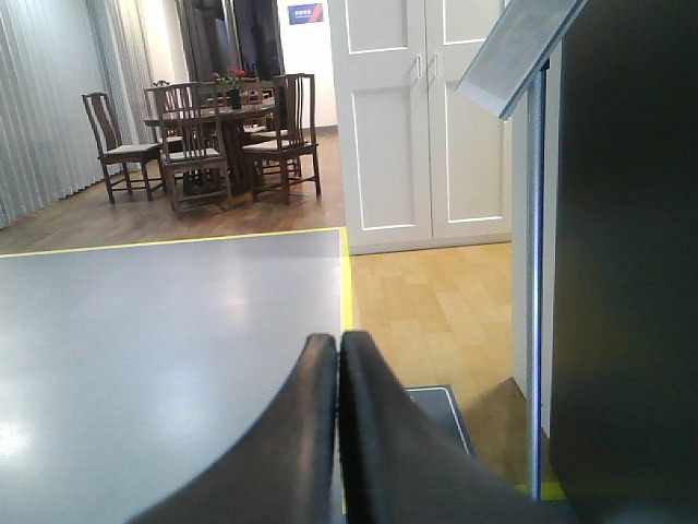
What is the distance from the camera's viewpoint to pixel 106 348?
5.442 ft

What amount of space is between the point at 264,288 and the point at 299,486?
157.9cm

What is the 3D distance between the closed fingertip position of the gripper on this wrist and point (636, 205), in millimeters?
840

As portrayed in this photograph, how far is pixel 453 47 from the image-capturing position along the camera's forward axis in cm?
253.0

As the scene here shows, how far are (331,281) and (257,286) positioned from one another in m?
0.64

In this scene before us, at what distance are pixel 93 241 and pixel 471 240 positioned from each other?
2.57 m

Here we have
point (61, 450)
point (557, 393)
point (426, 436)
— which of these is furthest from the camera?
point (61, 450)

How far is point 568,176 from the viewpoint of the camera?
1059 mm

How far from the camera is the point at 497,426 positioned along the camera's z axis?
1.53 metres

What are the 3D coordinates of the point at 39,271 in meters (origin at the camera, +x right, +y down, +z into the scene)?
(-1.477, 0.154, 2.669)

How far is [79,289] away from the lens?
2202 mm

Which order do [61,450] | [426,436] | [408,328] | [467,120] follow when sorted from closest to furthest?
[426,436] → [61,450] → [408,328] → [467,120]

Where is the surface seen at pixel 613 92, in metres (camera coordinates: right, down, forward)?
(0.441, -0.237, 0.859)

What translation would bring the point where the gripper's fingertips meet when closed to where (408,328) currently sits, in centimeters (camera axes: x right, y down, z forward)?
(27.8, 31.3, 196.6)

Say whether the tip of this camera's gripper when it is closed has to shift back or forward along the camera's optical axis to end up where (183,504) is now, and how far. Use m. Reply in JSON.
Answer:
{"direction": "back", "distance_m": 0.061}

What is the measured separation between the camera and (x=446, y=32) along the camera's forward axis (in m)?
2.51

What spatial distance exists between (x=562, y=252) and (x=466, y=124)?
1.64m

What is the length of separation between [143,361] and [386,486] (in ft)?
4.29

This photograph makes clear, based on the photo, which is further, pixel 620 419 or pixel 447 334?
pixel 447 334

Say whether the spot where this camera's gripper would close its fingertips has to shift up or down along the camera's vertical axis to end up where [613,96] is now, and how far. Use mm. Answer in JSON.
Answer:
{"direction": "up", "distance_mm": 260}

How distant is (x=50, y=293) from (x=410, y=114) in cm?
178.6

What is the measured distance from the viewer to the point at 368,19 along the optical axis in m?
2.49

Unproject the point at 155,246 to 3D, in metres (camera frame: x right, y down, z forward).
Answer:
(-1.159, 0.038, 3.412)

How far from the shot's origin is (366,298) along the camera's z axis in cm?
236.5

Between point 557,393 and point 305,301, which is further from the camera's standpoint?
point 305,301

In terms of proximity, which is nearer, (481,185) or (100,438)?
(100,438)

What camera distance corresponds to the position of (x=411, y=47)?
253.7 centimetres
